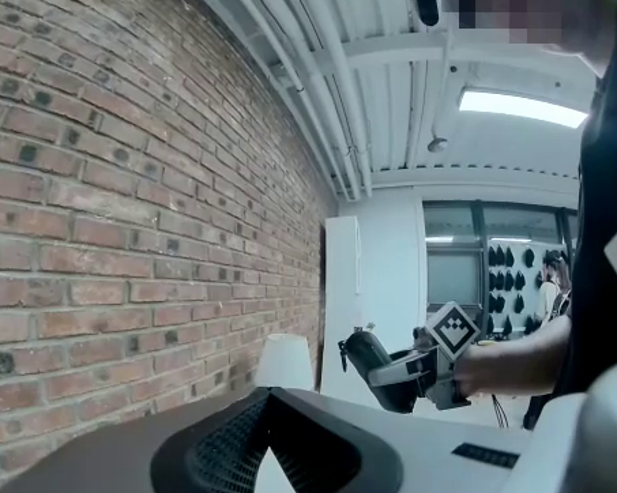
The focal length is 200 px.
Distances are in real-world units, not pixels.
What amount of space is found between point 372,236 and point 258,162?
220.9 centimetres

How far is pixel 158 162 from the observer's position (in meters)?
0.427

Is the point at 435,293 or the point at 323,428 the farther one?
the point at 435,293

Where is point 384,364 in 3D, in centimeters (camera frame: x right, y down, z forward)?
(13.1, 18.4, 29.8)

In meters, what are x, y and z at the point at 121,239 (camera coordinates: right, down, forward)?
(-0.382, -0.032, 0.323)

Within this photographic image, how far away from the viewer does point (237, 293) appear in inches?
27.47

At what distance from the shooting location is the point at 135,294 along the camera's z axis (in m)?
0.336

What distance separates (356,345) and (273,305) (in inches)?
27.49

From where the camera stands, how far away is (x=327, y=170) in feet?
8.297

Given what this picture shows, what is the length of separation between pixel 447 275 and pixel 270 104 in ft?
9.985

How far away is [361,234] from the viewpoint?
2865 mm

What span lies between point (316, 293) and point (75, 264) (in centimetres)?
161.6

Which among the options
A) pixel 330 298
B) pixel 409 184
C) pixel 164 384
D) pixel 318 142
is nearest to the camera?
pixel 164 384

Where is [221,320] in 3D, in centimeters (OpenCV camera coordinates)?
(-28.2, 24.1, 59.8)

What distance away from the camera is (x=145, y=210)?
384 millimetres

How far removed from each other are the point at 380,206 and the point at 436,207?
3.270 ft

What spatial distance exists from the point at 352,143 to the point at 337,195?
44.20 inches

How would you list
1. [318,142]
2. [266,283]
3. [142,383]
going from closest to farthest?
[142,383] → [266,283] → [318,142]

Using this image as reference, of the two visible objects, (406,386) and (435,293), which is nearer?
(406,386)

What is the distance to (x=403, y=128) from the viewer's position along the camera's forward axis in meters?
2.193

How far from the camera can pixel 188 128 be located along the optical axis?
52.9 cm

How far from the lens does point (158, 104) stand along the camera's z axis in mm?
425

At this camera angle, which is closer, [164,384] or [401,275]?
[164,384]
